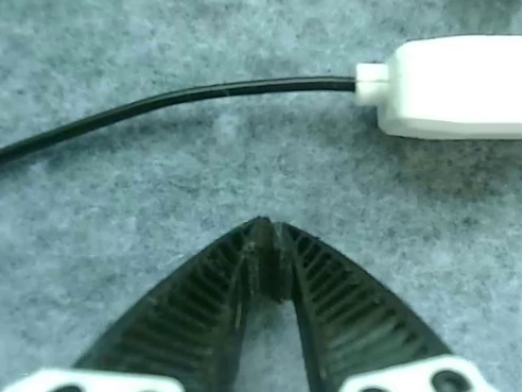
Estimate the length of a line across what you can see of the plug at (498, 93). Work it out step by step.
Physical span: about 2.2 cm
Endpoints: (495, 138), (502, 36)
Span in pixels = sqrt((502 - 495)^2 + (138 - 36)^2) = 102 px
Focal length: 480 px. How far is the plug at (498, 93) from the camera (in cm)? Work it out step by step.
Distance from the camera = focal length * physical span / span in pixels = 480 * 2.2 / 102 = 10.4 cm
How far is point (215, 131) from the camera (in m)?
0.12
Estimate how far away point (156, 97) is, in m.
0.11
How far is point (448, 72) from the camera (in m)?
0.10
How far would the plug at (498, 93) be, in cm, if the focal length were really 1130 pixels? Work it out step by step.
Distance from the camera = focal length * physical span / span in pixels = 1130 * 2.2 / 102 = 24.4 cm
